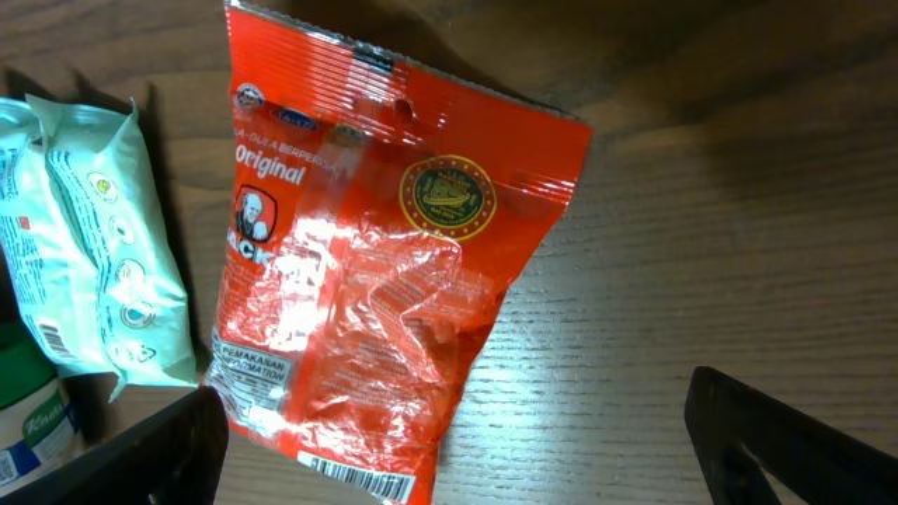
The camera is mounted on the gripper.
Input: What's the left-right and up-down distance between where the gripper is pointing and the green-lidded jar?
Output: left: 190 millimeters, down: 100 millimeters
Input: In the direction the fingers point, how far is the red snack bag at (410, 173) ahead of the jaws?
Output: 61 millimeters
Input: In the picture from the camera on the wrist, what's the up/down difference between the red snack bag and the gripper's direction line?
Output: up: 36 millimeters
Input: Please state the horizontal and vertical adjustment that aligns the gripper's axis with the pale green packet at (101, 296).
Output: left: 145 millimeters, down: 25 millimeters
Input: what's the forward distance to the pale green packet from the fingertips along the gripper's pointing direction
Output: 91 millimeters
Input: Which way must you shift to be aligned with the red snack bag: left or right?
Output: left
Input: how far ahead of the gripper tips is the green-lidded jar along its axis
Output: 83 millimeters
